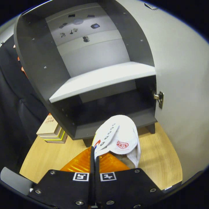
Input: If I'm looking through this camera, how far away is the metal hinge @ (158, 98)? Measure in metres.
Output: Looks like 0.259 m.
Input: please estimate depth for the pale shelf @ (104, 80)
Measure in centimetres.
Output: About 24.8 cm from the camera.
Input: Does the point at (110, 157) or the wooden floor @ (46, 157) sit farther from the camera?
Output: The wooden floor @ (46, 157) is the farther one.
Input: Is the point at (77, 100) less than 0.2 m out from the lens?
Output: no
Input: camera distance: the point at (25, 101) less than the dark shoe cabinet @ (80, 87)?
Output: no
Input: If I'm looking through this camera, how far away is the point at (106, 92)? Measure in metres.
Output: It's about 0.552 m away.
